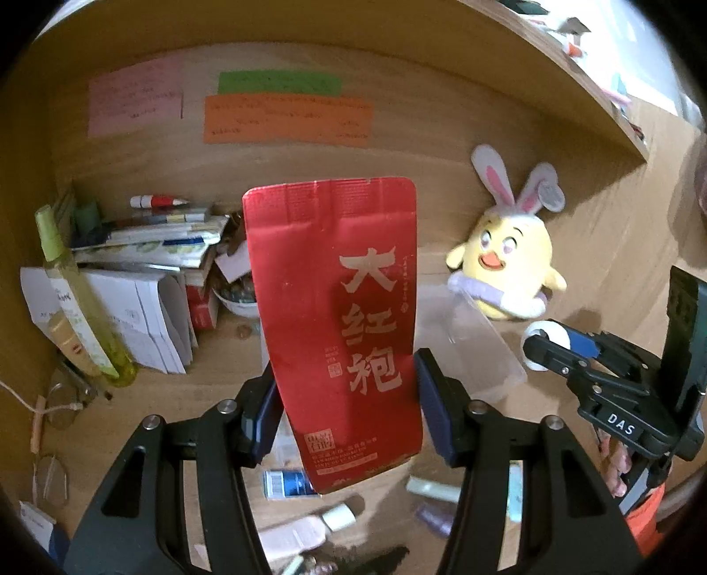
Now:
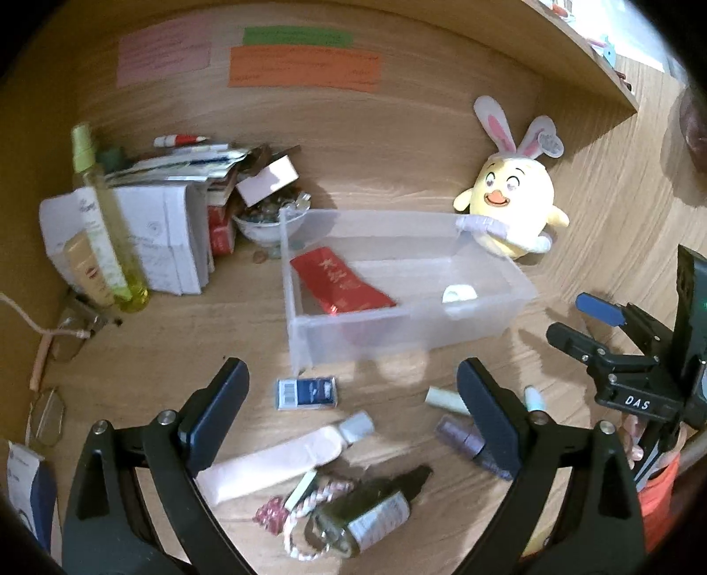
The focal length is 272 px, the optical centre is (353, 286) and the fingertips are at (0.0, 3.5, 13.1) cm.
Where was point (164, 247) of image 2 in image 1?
[144, 334]
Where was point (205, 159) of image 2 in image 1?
[179, 238]
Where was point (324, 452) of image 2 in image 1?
[309, 539]
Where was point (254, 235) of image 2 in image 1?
[236, 311]
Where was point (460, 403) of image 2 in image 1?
[438, 492]
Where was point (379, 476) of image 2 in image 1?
[361, 555]
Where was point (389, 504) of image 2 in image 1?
out of view
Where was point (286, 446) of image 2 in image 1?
[275, 531]
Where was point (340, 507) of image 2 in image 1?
out of view
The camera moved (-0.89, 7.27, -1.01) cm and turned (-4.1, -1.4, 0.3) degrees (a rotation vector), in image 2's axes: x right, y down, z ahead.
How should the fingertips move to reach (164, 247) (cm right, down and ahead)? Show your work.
In image 1: (144, 334)
Lens distortion: too large to triangulate
Depth ≈ 23.0 cm
Right of the camera ≈ -19.5 cm
Down from the camera ≈ -4.0 cm
Offset = (right, down, depth) − fingertips = (-19.5, -4.0, 23.0) − (0.0, 3.5, 13.1) = (-19.5, -7.5, 9.9) cm
If I closed now, would that point be between the fingertips? no
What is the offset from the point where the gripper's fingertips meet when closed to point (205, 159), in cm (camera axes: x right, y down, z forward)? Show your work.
In image 1: (179, 238)
Lens distortion: too large to triangulate
Depth ≈ 23.7 cm
Right of the camera ≈ -15.8 cm
Down from the camera ≈ -13.6 cm
Offset = (right, down, depth) − fingertips = (-15.8, -13.6, 23.7) − (0.0, 3.5, 13.1) = (-15.8, -17.1, 10.6) cm
If I closed now, would that point be between the fingertips? no
